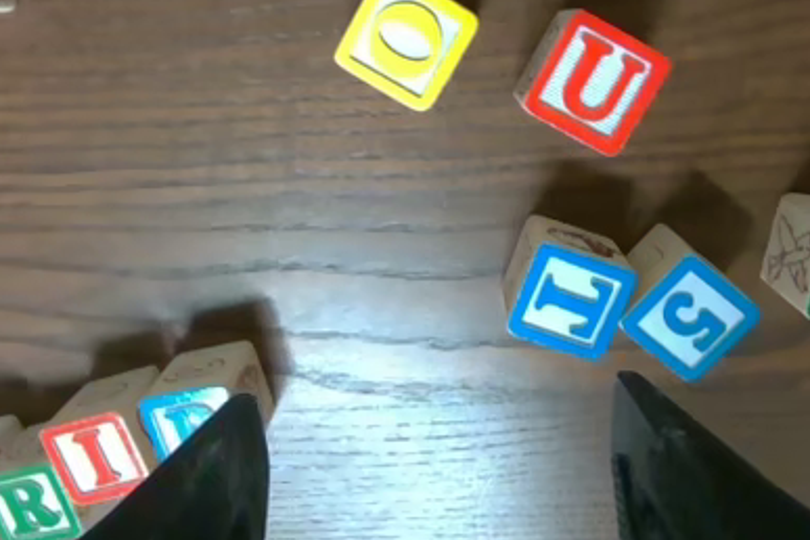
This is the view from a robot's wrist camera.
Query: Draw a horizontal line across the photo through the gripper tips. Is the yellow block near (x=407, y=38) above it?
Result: Yes.
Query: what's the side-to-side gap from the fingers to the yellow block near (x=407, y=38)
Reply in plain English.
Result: It comes to 0.004 meters to the left.
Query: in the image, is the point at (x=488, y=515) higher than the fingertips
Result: No.
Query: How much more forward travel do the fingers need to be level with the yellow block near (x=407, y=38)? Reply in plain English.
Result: The yellow block near (x=407, y=38): 0.110 meters.
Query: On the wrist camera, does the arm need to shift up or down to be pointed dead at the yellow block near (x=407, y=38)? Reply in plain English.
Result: Direction: up.
